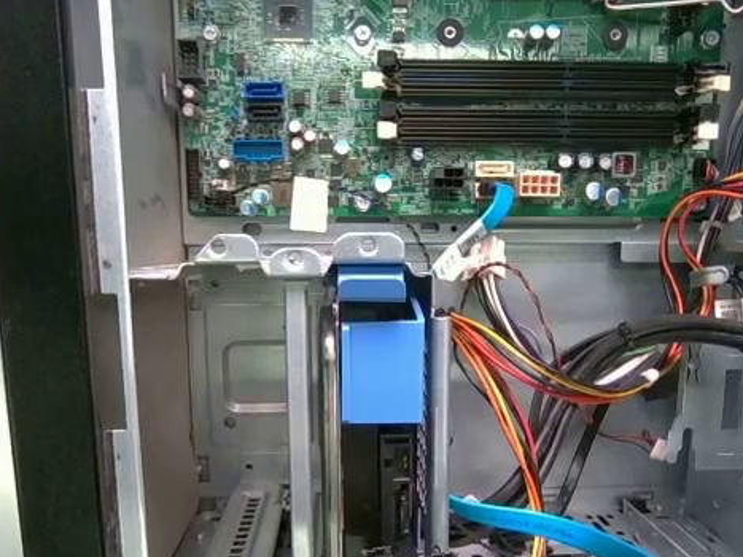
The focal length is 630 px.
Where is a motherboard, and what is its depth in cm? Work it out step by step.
Location: (352, 89)
Edges: (178, 95), (715, 95)
Apparent size = 715 − 178 = 537 px
Physical size ≈ 24.1 cm
Depth = focal length × physical size ÷ apparent size = 630 × 24.1 ÷ 537 = 28.3 cm
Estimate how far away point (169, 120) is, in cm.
27.1
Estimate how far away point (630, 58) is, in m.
0.286
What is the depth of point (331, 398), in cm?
16.7
